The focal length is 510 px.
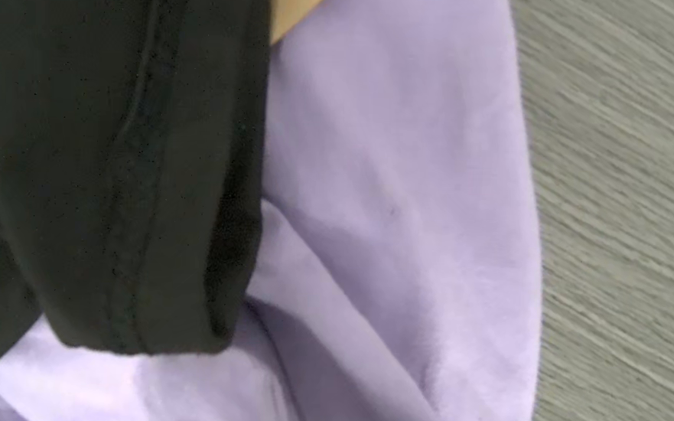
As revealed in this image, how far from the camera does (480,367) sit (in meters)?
0.127

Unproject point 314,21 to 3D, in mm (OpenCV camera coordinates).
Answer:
(-6, -39, 122)

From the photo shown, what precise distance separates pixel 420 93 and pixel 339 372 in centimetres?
6.4

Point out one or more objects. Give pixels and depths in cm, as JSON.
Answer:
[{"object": "lilac cloth", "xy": [395, 163], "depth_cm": 12.4}]

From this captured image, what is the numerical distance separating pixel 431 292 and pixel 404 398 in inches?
0.97

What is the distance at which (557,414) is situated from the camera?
175mm

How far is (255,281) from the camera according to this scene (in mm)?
120

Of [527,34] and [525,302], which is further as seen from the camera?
[527,34]

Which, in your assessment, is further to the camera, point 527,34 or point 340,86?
point 527,34

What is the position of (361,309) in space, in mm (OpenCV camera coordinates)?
(6, 24, 127)

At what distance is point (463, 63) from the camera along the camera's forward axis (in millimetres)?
126

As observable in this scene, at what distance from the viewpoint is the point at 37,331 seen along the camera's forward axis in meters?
0.130

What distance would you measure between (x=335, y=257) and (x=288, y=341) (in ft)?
0.074

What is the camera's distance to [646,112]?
0.182 meters

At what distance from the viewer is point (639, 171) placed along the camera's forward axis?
0.182m

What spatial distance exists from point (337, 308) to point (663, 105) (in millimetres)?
137

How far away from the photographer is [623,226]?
180 mm
